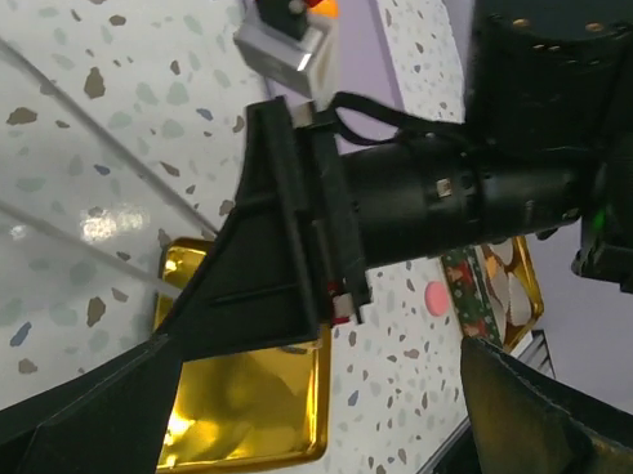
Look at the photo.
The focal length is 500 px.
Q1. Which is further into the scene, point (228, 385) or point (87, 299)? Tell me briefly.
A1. Point (228, 385) is farther.

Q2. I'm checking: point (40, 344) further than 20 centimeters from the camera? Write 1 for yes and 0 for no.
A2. 1

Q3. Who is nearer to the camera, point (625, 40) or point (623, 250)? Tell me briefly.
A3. I'd say point (625, 40).

